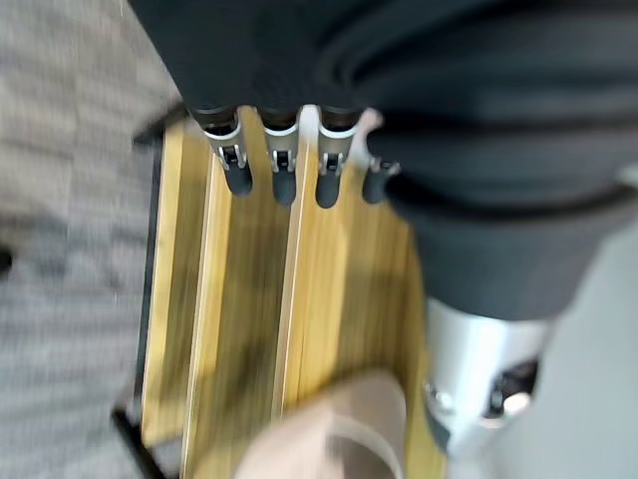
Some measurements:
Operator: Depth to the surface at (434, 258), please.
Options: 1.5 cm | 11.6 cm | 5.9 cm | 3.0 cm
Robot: 5.9 cm
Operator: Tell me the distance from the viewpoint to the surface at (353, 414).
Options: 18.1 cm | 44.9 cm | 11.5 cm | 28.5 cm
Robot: 28.5 cm
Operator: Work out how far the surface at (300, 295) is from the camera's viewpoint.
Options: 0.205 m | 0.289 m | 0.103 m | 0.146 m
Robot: 0.289 m
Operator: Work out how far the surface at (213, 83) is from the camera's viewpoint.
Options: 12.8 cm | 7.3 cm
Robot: 7.3 cm
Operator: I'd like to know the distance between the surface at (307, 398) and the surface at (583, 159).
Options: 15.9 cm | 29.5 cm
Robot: 29.5 cm
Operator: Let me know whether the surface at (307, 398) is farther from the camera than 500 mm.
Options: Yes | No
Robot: No
